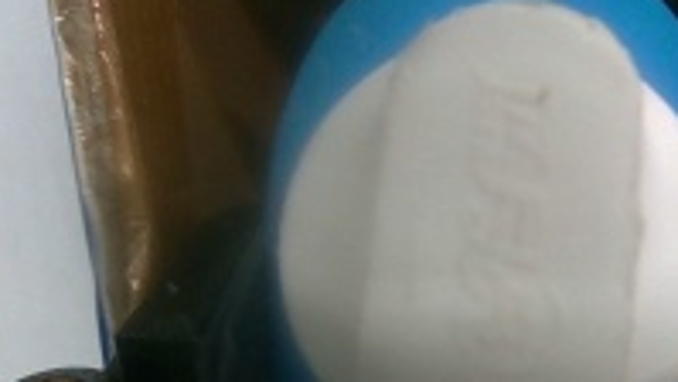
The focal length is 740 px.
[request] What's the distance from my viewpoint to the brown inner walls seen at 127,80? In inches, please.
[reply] about 3.8 in
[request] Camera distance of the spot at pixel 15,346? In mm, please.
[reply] about 276 mm
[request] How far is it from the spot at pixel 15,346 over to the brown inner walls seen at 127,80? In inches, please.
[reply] about 8.4 in
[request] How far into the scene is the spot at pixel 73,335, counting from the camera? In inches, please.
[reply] about 10.7 in
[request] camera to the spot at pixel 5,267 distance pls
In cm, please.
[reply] about 27.6 cm
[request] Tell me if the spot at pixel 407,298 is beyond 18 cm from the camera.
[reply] no
